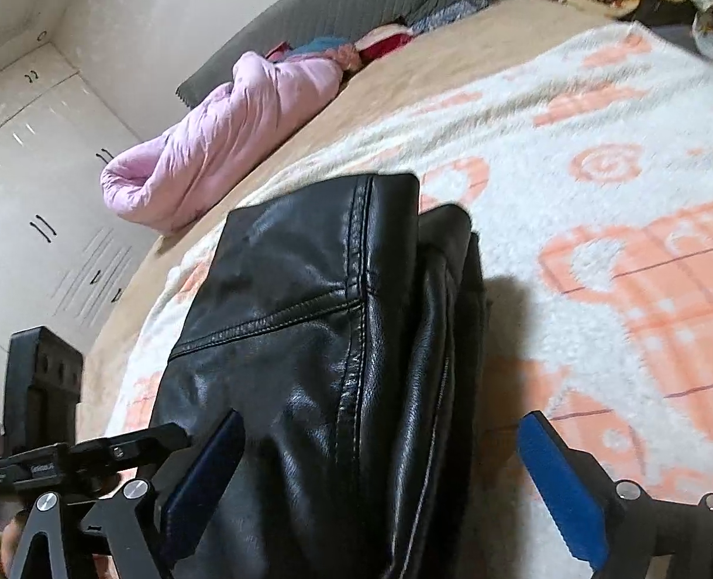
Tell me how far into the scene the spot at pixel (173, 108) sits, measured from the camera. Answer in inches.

86

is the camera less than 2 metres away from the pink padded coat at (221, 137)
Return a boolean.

True

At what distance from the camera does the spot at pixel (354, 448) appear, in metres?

0.12

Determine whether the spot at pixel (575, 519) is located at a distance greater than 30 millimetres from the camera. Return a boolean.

True

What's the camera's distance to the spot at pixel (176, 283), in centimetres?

66

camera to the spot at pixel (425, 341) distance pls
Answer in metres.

0.14

